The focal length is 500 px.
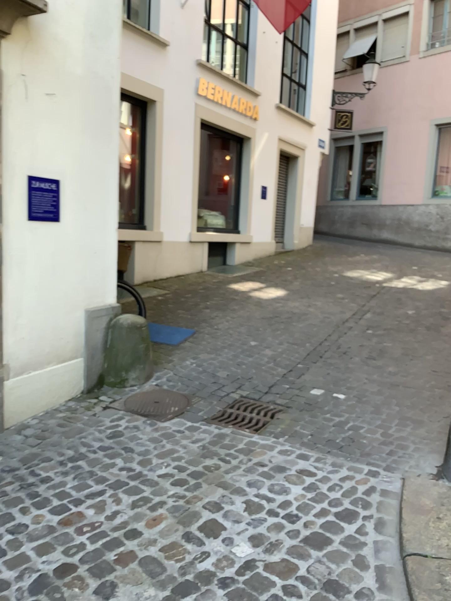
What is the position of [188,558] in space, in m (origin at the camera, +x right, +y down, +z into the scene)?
(-0.15, 1.04, 2.02)

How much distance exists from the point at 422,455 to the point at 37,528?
80.7 inches

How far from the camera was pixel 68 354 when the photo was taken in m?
3.66

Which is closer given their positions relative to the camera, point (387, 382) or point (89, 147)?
point (89, 147)

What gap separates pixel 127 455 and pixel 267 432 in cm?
92

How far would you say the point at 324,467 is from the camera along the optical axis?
276cm

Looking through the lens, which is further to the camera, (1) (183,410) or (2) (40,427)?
(1) (183,410)

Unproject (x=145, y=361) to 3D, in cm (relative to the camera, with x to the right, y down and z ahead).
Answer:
(-69, 54, 433)

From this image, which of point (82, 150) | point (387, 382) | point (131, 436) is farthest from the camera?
point (387, 382)

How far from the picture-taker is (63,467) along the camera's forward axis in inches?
108

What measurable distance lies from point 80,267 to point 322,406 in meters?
2.01

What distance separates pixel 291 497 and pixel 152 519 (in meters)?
0.67

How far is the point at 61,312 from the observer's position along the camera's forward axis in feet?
11.6

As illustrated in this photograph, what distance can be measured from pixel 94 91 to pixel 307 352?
9.49 ft

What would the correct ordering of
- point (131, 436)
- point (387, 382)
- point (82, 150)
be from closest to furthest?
point (131, 436) < point (82, 150) < point (387, 382)

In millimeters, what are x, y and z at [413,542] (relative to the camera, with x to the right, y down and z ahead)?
(765, 997, 2064)

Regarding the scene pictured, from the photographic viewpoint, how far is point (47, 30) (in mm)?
3135

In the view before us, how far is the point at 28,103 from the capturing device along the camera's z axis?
3.08 metres

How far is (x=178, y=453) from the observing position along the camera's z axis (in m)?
2.92

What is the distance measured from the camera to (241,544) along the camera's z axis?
82.8 inches

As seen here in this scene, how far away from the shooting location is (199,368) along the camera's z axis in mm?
4359

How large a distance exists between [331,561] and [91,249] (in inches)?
105
